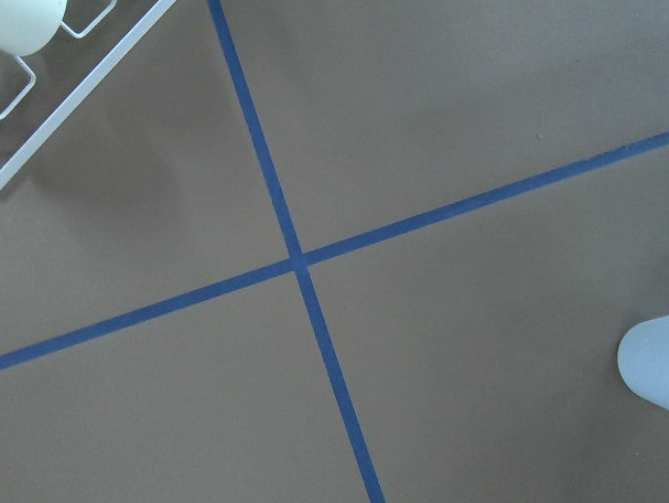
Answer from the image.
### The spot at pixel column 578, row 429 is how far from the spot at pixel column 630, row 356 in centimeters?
About 6.5cm.

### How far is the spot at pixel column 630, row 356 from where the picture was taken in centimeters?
About 35.4cm.

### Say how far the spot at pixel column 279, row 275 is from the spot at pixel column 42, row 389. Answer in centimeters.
About 18.9cm.

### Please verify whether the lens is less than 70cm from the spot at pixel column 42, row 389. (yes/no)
Yes.

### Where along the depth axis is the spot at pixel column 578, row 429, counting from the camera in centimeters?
About 37.0cm.

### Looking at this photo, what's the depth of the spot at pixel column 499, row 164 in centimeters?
About 39.5cm.

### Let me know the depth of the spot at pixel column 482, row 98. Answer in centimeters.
About 40.2cm.

